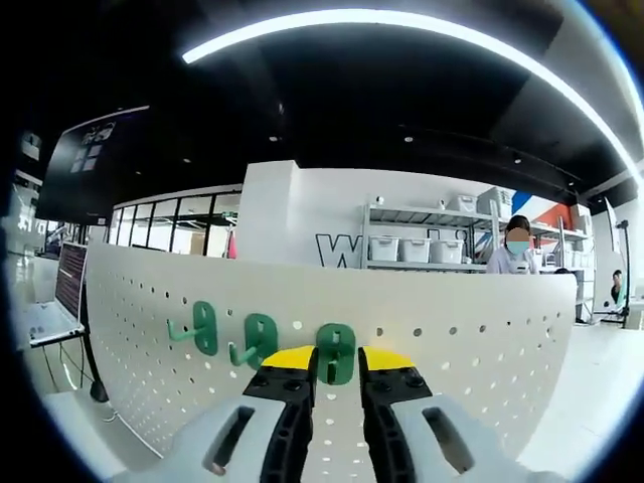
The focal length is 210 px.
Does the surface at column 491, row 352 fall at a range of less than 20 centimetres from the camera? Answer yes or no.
Yes.
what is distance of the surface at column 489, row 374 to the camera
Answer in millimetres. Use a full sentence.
The surface at column 489, row 374 has a depth from the camera of 108 millimetres.
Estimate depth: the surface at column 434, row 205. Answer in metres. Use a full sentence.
The camera is separated from the surface at column 434, row 205 by 2.638 metres.
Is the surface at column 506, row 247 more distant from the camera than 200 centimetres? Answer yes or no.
No.
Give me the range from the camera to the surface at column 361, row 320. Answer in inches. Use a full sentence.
In this image, the depth of the surface at column 361, row 320 is roughly 4.9 inches.
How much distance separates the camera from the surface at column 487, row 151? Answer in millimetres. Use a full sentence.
The surface at column 487, row 151 has a depth from the camera of 2093 millimetres.
